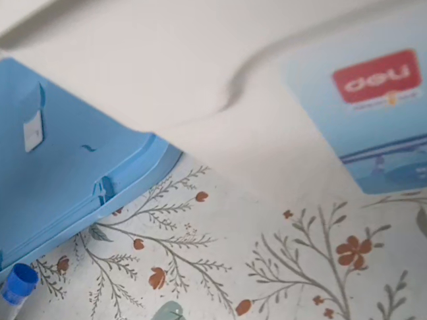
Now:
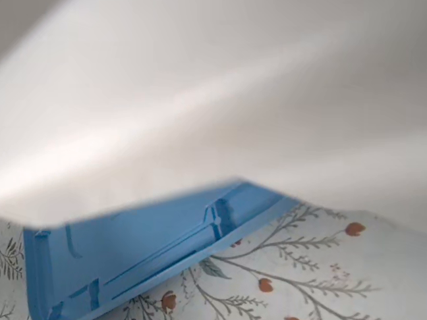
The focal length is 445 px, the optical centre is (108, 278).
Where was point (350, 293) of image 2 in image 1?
[197, 245]
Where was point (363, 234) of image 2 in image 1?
[207, 199]
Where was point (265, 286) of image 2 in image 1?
[138, 244]
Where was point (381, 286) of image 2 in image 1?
[217, 238]
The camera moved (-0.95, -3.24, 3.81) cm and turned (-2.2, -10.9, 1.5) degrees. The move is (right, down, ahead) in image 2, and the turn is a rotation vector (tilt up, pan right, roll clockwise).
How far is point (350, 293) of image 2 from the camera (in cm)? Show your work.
Same point in image 1: (197, 245)
Lens distortion: small
With the camera's turn undone = (197, 245) rotated by (2.2, 10.9, -1.5) degrees = (289, 222)
Parallax in y = 222 - 293 = -71 px
Pixels from centre = 222 - 278 = -56 px
Depth = (focal length · move down - pixels from centre · move ahead) / parallax = (445 · (-3.24) - (-56) · 3.81) / (-71) = (-1441.8 - (-213.36)) / (-71) = -1228.44 / (-71) = 17.3 cm
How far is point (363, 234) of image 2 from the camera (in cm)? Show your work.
Same point in image 1: (207, 199)
Lens distortion: small, but non-square pixels can throw off triangulation
Estimated depth ≈ 17.8 cm
